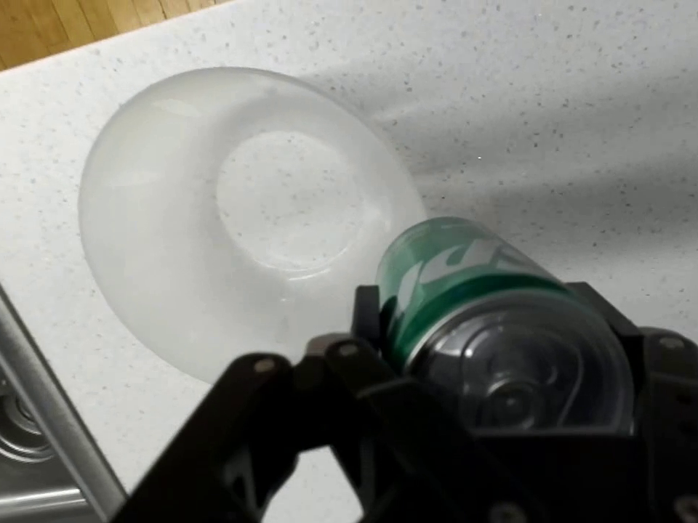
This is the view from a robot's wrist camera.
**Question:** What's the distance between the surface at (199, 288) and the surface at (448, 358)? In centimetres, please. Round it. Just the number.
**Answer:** 27

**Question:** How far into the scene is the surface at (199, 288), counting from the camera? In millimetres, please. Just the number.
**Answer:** 367

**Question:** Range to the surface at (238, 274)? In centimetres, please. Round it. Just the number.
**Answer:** 39

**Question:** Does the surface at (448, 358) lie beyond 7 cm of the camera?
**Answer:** yep

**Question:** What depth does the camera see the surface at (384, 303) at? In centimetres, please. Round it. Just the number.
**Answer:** 16

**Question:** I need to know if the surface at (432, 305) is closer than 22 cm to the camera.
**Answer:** yep

